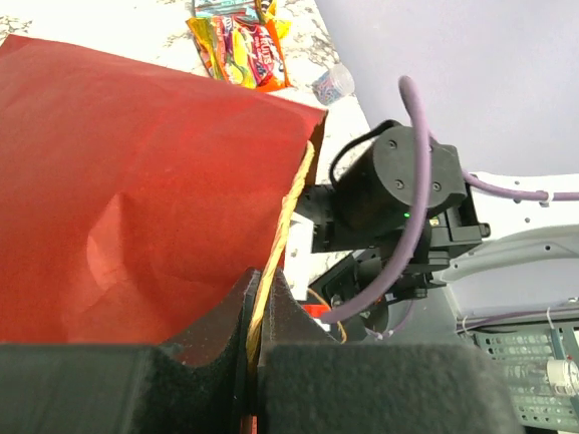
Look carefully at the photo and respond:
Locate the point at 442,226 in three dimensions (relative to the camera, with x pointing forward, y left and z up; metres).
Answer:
(0.316, -0.122, -0.007)

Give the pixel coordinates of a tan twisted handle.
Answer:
(282,235)

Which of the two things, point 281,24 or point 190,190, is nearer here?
point 190,190

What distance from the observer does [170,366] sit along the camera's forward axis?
0.037 metres

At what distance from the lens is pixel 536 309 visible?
2.607ft

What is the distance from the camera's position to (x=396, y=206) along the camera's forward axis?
238 millimetres

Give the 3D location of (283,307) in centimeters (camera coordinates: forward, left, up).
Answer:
(10.0, 0.2, -2.3)

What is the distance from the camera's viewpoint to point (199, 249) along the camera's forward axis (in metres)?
0.148

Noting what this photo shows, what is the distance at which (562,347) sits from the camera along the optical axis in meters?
0.776

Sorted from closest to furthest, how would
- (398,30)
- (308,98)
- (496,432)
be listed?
(496,432) → (308,98) → (398,30)

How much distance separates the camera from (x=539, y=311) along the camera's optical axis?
2.575 ft

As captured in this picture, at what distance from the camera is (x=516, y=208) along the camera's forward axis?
0.325 meters

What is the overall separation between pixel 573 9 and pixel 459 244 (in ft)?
1.857

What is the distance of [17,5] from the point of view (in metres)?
0.401

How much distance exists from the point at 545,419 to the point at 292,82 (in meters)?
0.887

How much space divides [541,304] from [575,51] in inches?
18.51

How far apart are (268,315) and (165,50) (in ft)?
1.694

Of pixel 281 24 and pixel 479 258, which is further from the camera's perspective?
pixel 281 24
